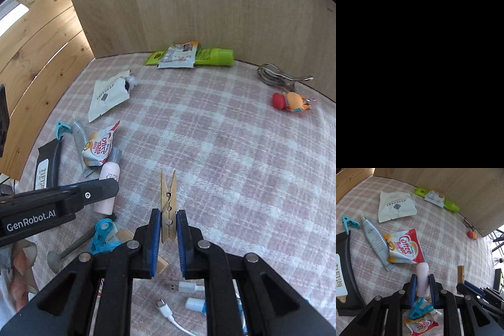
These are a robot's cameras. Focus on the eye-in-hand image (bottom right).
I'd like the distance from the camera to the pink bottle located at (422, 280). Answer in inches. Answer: Roughly 4.4in.
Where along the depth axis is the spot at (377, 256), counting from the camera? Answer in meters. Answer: Roughly 0.117m.
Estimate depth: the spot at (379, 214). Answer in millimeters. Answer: Roughly 124mm.
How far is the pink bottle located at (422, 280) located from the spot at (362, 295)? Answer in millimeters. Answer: Roughly 106mm.
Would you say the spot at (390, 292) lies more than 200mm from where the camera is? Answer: Nope.
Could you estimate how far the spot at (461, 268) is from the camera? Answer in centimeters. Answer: Roughly 13.3cm.
